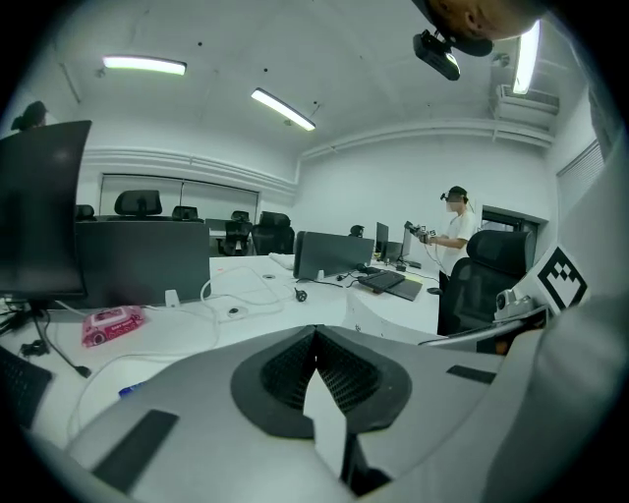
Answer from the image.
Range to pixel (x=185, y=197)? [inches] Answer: 95.6 inches
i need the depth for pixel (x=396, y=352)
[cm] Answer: 5.9 centimeters
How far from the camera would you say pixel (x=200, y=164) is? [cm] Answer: 205.2 centimeters
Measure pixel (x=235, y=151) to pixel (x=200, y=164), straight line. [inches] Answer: 30.6 inches
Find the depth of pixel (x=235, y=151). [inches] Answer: 98.0 inches
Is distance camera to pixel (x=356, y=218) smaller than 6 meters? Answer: yes
